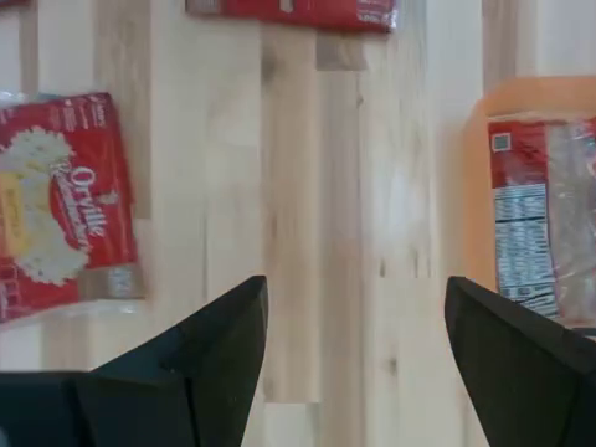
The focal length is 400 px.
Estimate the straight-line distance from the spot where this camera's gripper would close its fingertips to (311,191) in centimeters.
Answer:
19.7

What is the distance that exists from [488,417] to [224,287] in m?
0.236

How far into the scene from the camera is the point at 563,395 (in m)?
0.059

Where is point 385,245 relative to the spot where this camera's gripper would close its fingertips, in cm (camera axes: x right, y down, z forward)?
(4.9, -0.3, 18.7)

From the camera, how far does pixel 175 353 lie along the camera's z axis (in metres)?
0.065

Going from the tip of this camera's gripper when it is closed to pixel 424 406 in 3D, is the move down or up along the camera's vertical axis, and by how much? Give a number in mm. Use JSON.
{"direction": "down", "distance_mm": 114}

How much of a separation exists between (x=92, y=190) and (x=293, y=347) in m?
0.188

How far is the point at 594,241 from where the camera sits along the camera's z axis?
27.1 cm

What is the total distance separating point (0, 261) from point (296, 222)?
221mm

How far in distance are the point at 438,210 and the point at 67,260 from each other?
278 millimetres

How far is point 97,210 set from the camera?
0.993 ft

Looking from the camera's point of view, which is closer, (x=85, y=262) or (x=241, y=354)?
(x=241, y=354)

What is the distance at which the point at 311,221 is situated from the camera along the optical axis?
299 mm

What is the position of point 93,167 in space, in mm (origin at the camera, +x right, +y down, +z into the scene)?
(-150, -42, 303)

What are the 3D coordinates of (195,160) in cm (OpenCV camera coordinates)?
(-7.6, -4.7, 30.5)

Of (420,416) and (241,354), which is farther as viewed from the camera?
(420,416)

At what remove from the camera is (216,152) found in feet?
1.001

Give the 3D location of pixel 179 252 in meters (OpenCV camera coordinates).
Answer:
(-0.087, 0.021, 0.300)

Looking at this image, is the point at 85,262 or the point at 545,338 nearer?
the point at 545,338

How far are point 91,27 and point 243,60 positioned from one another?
4.79 inches

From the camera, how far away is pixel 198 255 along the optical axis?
29.9 centimetres

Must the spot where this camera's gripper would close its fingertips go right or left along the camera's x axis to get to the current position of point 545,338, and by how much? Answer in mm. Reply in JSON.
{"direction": "right", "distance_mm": 27}

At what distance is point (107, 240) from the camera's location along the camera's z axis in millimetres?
302

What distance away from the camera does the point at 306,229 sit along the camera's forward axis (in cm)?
29.9

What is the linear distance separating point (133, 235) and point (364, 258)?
0.564 ft
